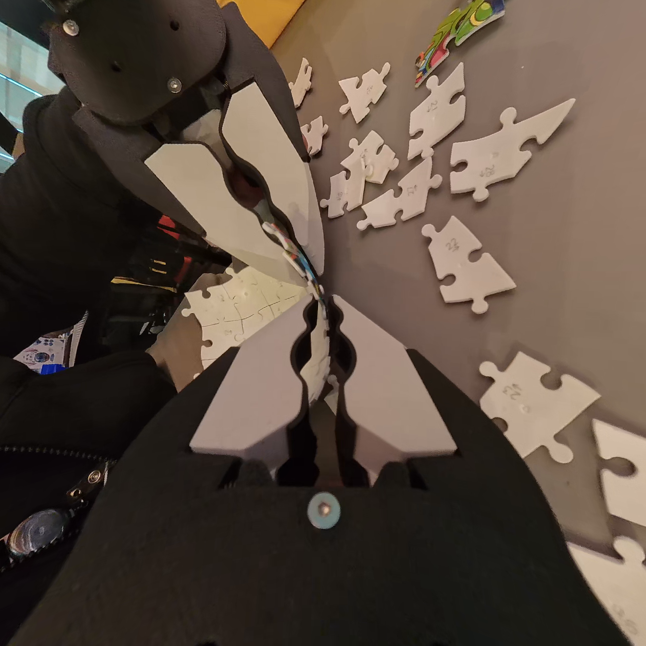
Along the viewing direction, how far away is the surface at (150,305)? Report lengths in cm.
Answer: 148.6
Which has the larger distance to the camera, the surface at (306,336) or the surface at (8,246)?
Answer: surface at (8,246)
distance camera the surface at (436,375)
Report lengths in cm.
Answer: 8.5
